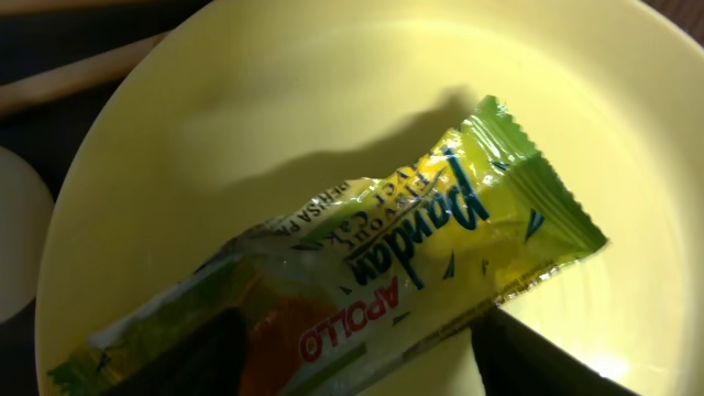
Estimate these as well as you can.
depth from camera for the surface at x=176, y=37
=> 9.1cm
What's the depth of the surface at x=62, y=235 in this frame?
=> 9.1cm
For the log: distance between the surface at x=358, y=77 and the surface at x=32, y=243?
=> 11.1cm
